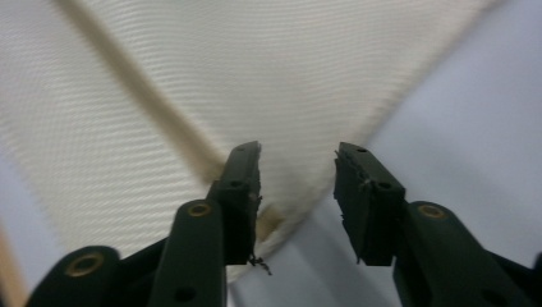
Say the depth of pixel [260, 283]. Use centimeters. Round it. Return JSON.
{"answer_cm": 13}
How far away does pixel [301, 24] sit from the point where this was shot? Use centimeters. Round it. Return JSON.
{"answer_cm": 17}
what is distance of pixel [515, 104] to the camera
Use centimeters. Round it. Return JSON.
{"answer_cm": 15}
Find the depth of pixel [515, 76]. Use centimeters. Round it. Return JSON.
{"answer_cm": 15}
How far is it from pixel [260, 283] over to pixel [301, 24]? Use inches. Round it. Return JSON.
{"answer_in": 6}
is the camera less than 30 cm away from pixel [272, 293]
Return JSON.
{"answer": true}
